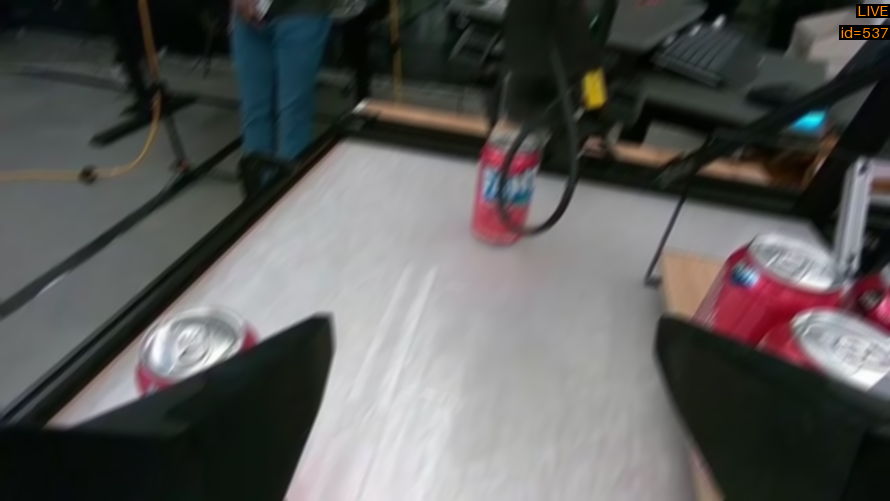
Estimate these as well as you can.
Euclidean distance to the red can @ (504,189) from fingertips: 36.7 cm.
